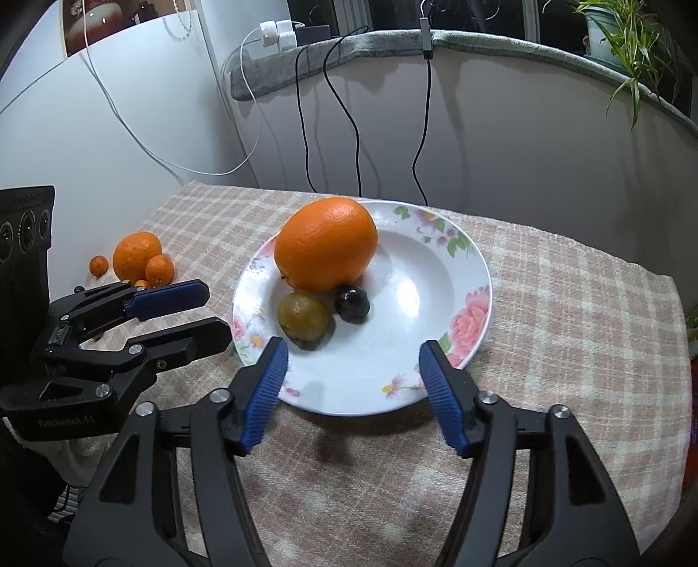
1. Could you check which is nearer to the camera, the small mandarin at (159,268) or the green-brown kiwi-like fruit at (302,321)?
the green-brown kiwi-like fruit
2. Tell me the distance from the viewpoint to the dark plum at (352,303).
about 17.5 cm
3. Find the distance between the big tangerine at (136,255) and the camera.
about 23.8 cm
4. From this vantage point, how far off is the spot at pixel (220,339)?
about 11.7 cm
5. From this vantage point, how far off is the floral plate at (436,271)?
about 18.9 cm
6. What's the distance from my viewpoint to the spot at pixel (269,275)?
about 20.4 cm
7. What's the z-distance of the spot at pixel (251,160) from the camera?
about 58.6 cm
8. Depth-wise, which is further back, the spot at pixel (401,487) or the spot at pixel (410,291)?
the spot at pixel (410,291)
